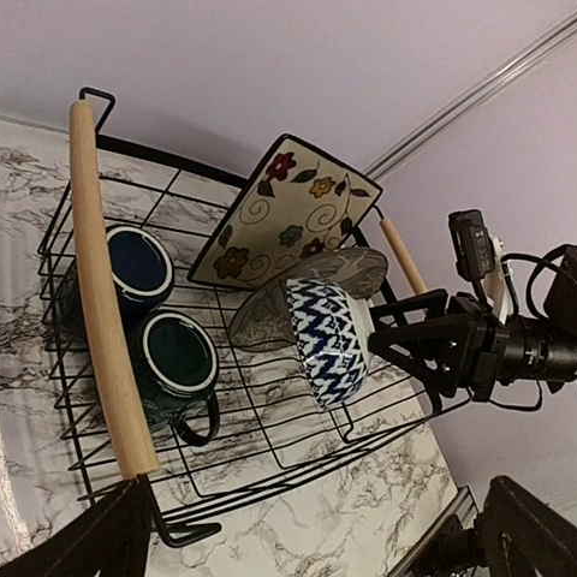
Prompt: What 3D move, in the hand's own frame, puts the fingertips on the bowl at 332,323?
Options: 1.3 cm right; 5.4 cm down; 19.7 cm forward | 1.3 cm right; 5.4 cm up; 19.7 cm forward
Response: 1.3 cm right; 5.4 cm down; 19.7 cm forward

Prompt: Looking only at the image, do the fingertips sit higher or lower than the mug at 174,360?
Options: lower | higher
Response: lower

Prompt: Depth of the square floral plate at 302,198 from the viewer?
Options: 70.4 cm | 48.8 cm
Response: 48.8 cm

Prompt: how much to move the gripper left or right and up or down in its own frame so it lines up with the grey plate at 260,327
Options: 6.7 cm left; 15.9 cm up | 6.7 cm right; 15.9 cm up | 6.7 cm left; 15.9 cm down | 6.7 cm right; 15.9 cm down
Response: 6.7 cm left; 15.9 cm down

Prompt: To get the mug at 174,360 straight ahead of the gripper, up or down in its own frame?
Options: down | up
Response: down

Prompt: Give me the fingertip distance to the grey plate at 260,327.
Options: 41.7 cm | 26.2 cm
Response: 41.7 cm

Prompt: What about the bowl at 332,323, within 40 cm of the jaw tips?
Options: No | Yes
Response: Yes

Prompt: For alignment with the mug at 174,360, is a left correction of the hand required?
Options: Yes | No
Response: Yes

